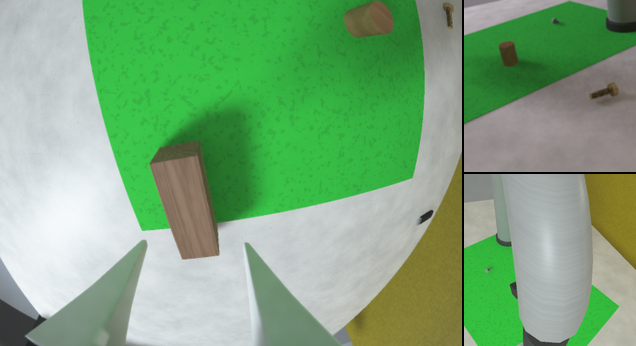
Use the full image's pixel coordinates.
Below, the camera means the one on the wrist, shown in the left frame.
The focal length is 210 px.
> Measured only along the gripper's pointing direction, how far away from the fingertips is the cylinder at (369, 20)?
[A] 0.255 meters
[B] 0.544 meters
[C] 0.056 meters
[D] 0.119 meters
C
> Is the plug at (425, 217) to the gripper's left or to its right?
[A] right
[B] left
A
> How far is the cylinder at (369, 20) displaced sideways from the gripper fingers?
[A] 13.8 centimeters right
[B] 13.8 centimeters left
A
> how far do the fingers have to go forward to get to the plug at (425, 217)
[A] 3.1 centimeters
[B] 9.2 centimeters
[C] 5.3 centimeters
B
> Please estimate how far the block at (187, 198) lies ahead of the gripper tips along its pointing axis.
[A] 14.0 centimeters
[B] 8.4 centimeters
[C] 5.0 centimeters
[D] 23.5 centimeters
C
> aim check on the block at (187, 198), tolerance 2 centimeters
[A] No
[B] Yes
B
